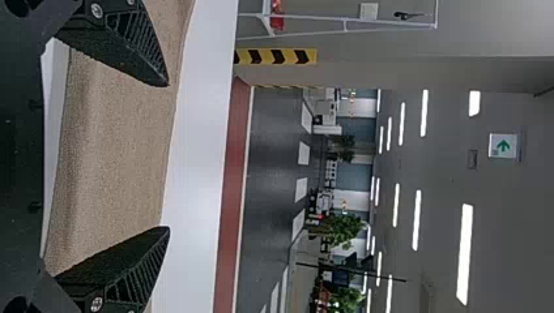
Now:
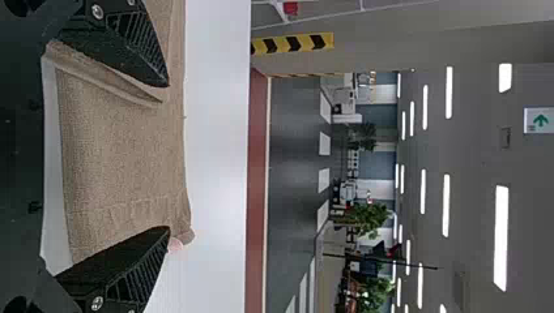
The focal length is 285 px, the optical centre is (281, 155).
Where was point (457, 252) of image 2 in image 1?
[425, 265]
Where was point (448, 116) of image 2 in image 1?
[423, 135]
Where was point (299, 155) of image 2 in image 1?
[278, 164]
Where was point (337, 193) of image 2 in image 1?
[314, 203]
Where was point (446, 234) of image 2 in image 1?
[415, 247]
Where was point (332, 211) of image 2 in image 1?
[308, 221]
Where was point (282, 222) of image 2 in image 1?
[257, 230]
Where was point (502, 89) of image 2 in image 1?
[471, 113]
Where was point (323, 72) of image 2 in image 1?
[305, 85]
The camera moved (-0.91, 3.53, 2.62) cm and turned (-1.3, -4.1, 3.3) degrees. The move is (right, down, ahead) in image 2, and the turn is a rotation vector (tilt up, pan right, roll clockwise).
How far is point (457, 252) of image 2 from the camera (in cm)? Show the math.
Match in image 1: (425, 265)
Lens distortion: small
Without the rotation = (425, 265) rotated by (1.3, 4.1, -3.3) degrees = (456, 253)
Parallax in x = 456 - 457 = -1 px, too small to triangulate
Depth by eye: about 499.6 cm
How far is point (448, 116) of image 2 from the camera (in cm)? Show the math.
Match in image 1: (423, 135)
Lens distortion: small
Without the rotation = (423, 135) rotated by (1.3, 4.1, -3.3) degrees = (448, 118)
Parallax in y = 118 - 116 = 2 px, too small to triangulate
Depth by eye: about 574.5 cm
